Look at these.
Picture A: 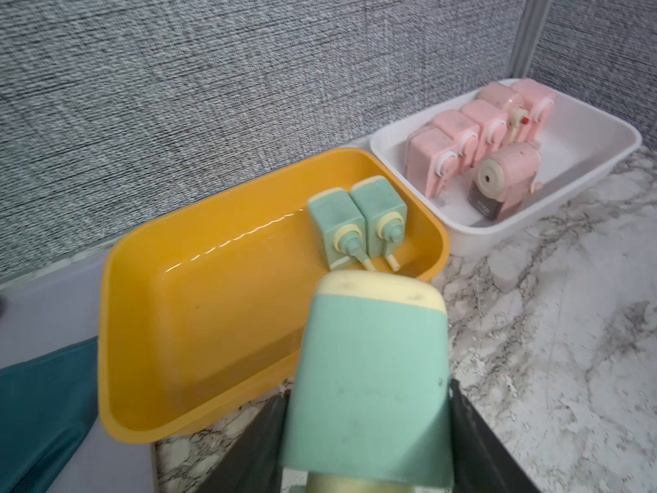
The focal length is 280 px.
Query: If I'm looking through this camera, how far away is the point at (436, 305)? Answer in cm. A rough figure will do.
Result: around 9 centimeters
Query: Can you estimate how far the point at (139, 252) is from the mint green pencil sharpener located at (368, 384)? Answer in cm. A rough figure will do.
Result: around 39 centimeters
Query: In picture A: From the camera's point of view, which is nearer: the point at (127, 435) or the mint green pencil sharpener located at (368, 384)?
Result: the mint green pencil sharpener located at (368, 384)
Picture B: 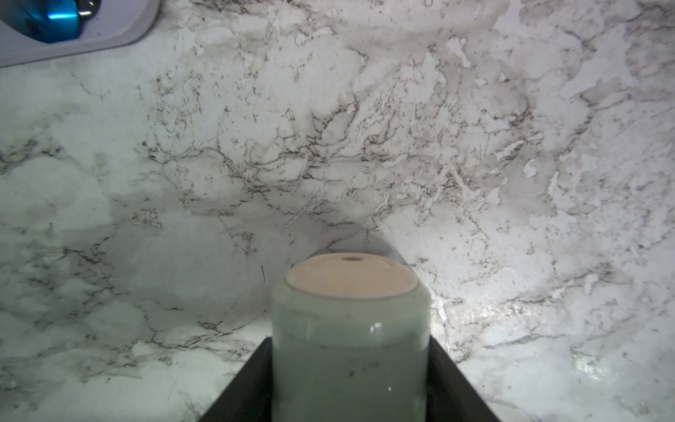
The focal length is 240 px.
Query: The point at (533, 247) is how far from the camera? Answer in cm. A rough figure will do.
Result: around 14 centimeters
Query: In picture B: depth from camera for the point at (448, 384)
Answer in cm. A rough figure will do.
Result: around 7 centimeters
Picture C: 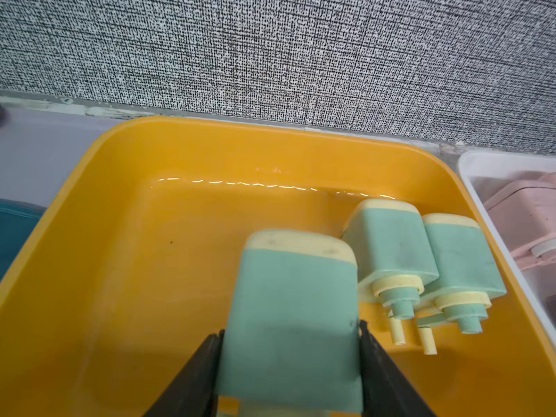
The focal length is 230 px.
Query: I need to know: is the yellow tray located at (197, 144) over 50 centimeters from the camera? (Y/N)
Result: N
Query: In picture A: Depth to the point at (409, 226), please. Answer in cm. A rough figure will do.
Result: around 34 centimeters
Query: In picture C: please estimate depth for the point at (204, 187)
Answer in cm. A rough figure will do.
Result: around 27 centimeters
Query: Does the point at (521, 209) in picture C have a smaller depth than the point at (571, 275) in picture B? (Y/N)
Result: N
